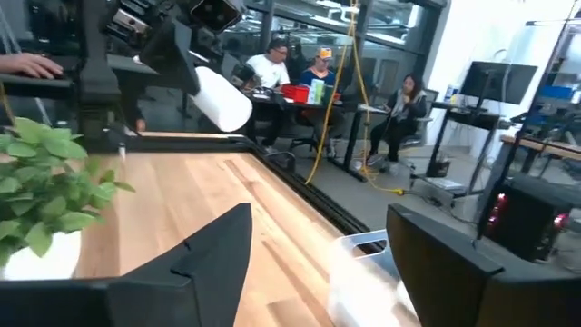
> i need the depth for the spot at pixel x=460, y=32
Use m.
4.231 metres
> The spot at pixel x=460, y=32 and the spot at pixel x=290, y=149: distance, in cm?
303.4 centimetres
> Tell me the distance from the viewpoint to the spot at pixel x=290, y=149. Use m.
3.729 metres
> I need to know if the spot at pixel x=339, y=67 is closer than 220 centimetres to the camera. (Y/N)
N
